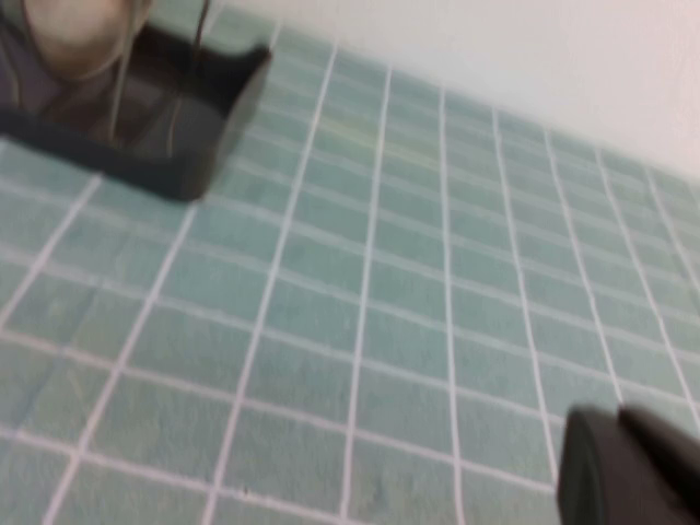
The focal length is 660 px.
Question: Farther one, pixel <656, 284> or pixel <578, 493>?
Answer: Pixel <656, 284>

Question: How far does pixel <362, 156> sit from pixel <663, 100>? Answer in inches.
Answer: 11.3 inches

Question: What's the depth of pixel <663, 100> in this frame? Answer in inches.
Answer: 21.8 inches

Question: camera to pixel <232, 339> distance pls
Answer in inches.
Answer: 11.2 inches

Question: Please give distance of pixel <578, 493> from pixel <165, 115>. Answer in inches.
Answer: 13.4 inches

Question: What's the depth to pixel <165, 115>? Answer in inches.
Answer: 15.2 inches

